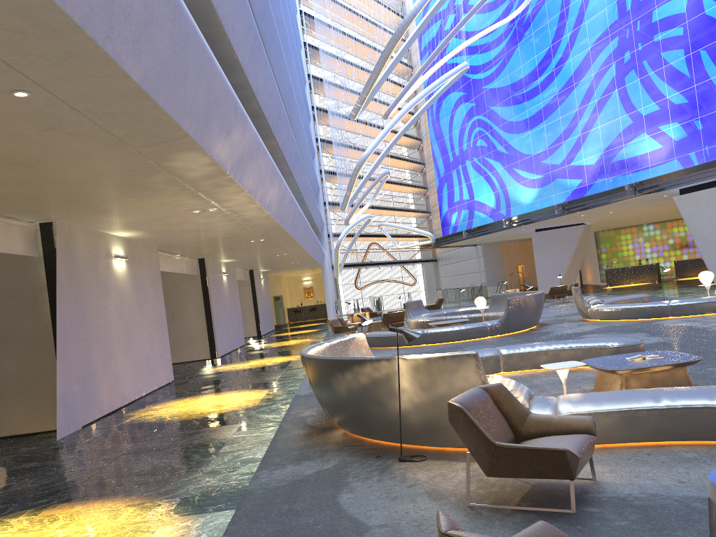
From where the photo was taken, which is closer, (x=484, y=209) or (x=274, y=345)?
(x=274, y=345)

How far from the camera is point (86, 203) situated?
912cm

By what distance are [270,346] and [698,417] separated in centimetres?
1938

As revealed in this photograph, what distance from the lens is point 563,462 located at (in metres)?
4.12

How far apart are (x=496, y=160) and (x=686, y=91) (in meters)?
14.6

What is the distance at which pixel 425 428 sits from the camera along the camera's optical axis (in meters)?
6.03

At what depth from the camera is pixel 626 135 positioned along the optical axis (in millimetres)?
28315

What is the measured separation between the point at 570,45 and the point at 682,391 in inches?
1176

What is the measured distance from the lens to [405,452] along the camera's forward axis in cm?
619

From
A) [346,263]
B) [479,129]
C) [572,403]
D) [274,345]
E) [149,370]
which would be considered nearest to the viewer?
[572,403]

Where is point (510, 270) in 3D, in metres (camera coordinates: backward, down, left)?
(-52.48, -1.65, -12.88)

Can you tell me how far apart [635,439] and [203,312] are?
686 inches

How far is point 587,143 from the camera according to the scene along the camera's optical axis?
3079cm

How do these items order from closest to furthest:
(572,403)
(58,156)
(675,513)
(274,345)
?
(675,513)
(572,403)
(58,156)
(274,345)

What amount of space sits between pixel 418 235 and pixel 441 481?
2307 inches

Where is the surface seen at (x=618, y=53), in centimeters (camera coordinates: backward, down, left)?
(-2816, -1073, -1183)

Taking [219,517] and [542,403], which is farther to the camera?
[542,403]

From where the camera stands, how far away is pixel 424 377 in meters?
5.85

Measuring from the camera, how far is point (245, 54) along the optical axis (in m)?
11.3

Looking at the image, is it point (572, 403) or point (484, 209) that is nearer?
point (572, 403)

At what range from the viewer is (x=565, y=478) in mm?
4217

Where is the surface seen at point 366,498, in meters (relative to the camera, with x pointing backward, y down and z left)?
(-4.97, 1.68, -0.06)

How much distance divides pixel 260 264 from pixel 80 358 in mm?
18497
